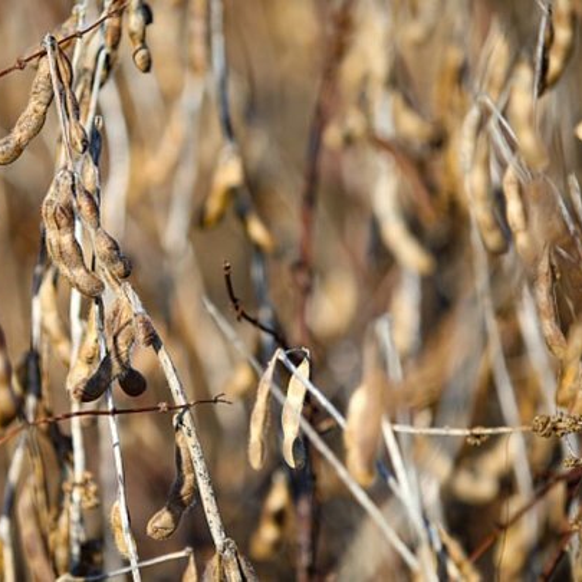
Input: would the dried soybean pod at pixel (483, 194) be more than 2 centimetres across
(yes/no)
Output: no
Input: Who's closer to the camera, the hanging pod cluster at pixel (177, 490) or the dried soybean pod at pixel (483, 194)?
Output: Closer: the hanging pod cluster
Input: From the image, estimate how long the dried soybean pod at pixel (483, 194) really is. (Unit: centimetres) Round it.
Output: Looks like 5 centimetres.
